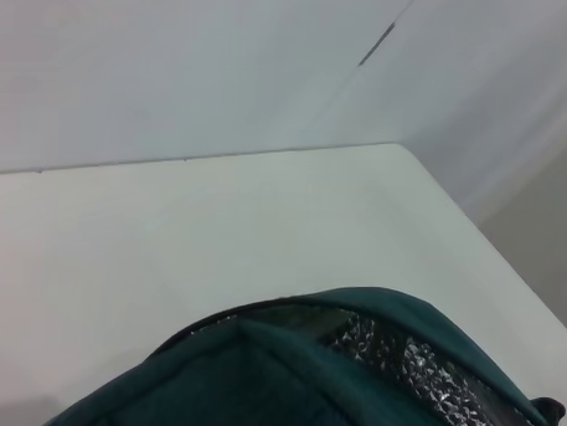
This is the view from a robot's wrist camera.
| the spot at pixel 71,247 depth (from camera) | 18.1 inches |
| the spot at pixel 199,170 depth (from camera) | 23.4 inches |
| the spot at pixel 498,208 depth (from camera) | 65.7 inches |
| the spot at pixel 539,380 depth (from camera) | 28.0 inches |
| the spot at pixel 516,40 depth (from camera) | 32.5 inches |
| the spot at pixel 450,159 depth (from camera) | 42.7 inches |
